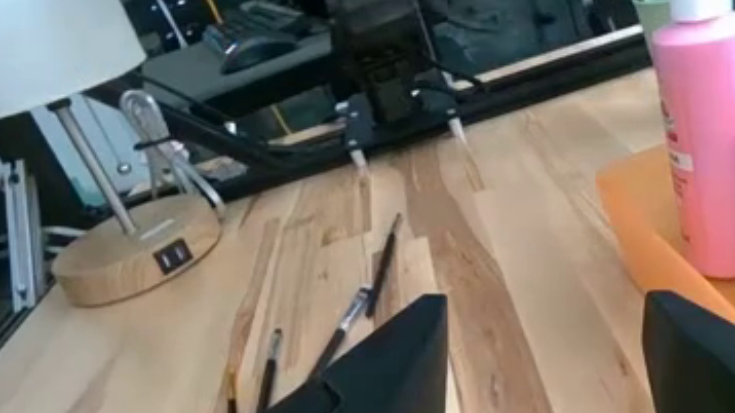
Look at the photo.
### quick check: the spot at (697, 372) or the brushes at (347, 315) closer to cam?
The spot at (697, 372).

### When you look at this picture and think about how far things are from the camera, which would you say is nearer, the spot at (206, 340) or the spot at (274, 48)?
The spot at (206, 340).

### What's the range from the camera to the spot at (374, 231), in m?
About 0.550 meters.

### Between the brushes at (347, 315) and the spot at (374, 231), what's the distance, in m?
About 0.119 meters.

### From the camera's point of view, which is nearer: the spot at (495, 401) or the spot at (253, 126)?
The spot at (495, 401).

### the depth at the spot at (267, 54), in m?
About 1.074 meters.

